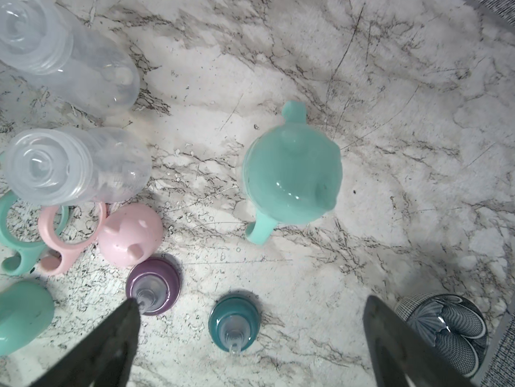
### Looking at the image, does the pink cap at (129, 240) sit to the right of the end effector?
no

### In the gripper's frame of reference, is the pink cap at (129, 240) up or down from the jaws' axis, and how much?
It's 92 millimeters down.

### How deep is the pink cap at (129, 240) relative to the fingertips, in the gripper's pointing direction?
146 millimeters or so.

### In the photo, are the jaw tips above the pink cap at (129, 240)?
No.

